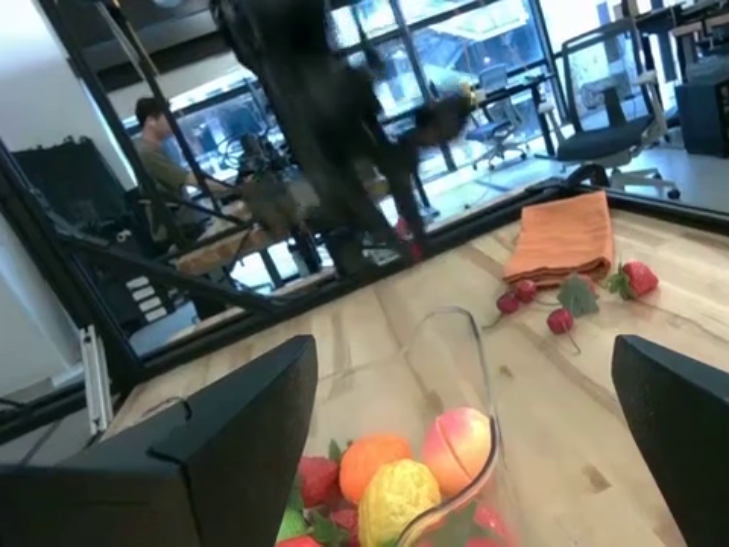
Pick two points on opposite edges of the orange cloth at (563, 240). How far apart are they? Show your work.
Real span ≈ 12.0 cm
Edge pixels: (515, 249), (611, 233)
Apparent span = √((611 - 515)² + (249 - 233)²) = 97 px
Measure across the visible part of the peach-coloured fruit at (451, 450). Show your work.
Real span ≈ 4.7 cm
Edge pixels: (432, 471), (486, 416)
Apparent span = √((486 - 432)² + (471 - 416)²) = 77 px
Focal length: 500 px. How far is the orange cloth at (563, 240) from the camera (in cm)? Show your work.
Distance from the camera = focal length × real span / apparent span = 500 × 12.0 / 97 = 61.9 cm
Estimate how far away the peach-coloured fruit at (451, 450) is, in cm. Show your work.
Distance from the camera = focal length × real span / apparent span = 500 × 4.7 / 77 = 30.5 cm
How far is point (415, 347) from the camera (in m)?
0.526
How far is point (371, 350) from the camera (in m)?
0.557
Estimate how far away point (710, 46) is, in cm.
361.2
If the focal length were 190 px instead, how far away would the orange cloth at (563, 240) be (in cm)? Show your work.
Distance from the camera = focal length × real span / apparent span = 190 × 12.0 / 97 = 23.5 cm
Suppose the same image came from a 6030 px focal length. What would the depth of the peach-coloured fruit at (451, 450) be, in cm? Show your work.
Distance from the camera = focal length × real span / apparent span = 6030 × 4.7 / 77 = 368.1 cm
